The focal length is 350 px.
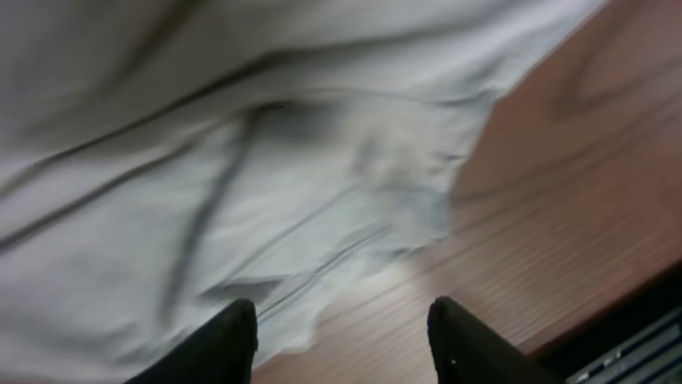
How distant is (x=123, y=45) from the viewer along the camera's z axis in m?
0.135

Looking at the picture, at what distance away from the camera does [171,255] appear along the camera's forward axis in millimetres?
164

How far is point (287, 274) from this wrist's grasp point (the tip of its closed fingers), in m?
0.091

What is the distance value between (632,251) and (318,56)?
0.241m

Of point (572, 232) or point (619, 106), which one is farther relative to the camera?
point (572, 232)

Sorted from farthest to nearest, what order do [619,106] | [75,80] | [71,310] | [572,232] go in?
1. [572,232]
2. [619,106]
3. [71,310]
4. [75,80]

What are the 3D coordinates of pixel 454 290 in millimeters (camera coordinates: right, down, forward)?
(67, 59, 208)

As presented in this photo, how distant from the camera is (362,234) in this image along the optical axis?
7.21 inches

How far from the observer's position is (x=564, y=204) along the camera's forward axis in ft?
0.674

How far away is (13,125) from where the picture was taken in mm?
135

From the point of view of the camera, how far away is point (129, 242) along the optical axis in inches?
6.20

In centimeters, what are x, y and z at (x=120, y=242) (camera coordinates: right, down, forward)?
(-10.1, 2.3, 15.6)

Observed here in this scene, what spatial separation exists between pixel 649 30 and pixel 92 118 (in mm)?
273

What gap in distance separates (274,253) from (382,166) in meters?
0.070

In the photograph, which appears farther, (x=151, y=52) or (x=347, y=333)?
(x=347, y=333)

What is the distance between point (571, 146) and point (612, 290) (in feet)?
0.386

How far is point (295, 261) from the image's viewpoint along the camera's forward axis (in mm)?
180

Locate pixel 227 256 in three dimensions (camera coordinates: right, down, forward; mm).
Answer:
(-57, 32, 171)

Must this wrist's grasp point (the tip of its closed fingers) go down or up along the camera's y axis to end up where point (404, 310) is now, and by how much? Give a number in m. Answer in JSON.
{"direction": "down", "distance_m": 0.037}

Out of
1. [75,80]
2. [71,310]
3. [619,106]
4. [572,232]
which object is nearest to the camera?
[75,80]

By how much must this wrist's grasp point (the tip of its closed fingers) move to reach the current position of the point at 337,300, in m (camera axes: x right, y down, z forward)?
(-0.003, 0.026, 0.098)

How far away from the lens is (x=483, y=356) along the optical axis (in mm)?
62

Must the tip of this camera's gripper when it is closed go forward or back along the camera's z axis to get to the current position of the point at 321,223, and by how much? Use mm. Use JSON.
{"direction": "forward", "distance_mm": 80}

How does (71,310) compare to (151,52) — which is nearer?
(151,52)

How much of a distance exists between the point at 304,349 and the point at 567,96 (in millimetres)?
202

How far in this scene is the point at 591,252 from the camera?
22.2 centimetres

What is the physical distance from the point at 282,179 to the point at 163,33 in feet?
0.252
